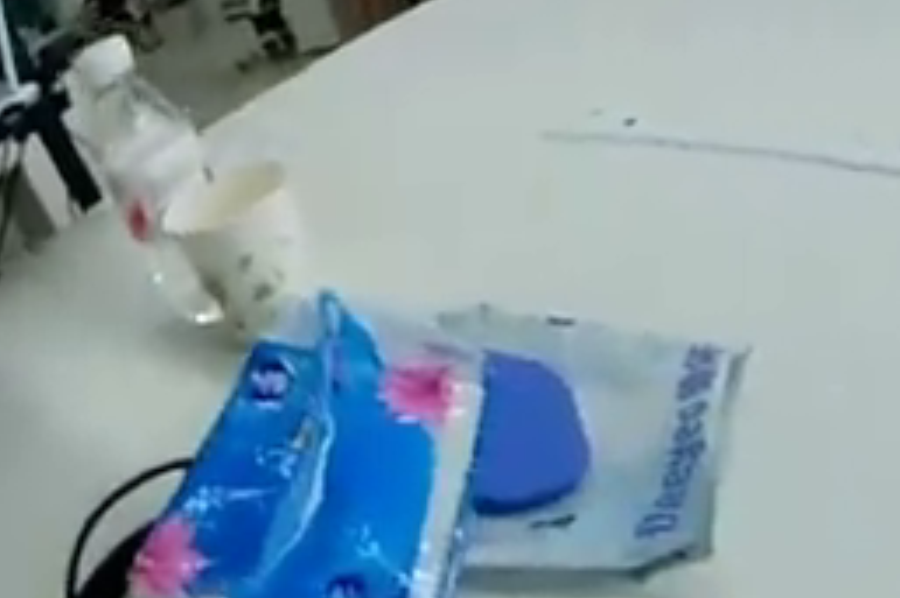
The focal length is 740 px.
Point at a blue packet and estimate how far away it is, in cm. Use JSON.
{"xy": [313, 522], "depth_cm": 23.2}
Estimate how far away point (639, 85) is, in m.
0.528
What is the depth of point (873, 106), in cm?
40.9
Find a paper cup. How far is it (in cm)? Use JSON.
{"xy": [236, 225], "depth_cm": 34.3}
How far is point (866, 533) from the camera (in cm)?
20.1
